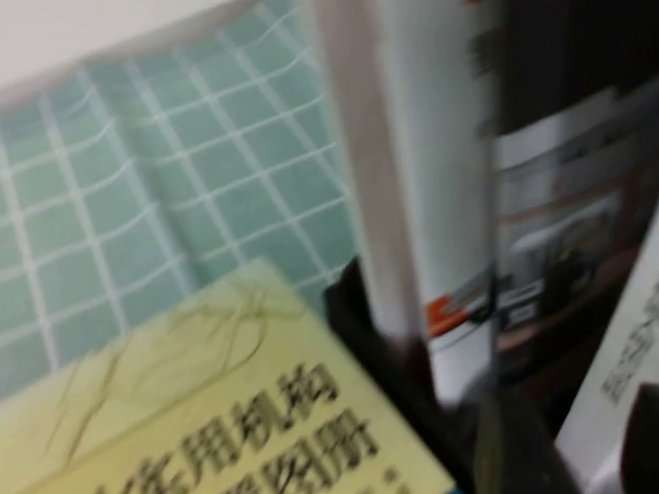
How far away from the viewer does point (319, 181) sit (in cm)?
37.3

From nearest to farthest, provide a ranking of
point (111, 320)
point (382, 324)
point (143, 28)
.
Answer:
1. point (382, 324)
2. point (111, 320)
3. point (143, 28)

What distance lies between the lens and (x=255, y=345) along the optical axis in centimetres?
21.4

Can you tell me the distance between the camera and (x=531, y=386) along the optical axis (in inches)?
9.24

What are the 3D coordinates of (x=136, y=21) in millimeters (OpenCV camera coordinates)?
(-149, -175, 492)

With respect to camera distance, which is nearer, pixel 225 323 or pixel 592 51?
pixel 592 51

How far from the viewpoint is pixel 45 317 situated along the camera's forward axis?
33.5 centimetres

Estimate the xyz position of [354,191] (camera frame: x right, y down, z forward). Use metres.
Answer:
(0.007, -0.015, 0.167)

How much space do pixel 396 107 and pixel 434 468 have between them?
109 millimetres

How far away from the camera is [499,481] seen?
79 millimetres

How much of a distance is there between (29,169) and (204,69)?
0.135 m

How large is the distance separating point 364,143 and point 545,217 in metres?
0.055

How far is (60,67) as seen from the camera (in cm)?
46.7

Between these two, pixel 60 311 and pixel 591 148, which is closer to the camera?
pixel 591 148

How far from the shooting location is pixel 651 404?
0.109 m

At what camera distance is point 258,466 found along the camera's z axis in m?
0.191

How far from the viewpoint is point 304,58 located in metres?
0.444

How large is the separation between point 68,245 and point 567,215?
0.285 m

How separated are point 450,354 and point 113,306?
0.202m

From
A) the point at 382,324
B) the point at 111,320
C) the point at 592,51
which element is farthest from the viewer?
the point at 111,320

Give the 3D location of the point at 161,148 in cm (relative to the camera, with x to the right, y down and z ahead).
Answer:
(-10.7, -6.3, 40.2)

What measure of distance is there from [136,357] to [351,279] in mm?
79

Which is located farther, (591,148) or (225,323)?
(225,323)
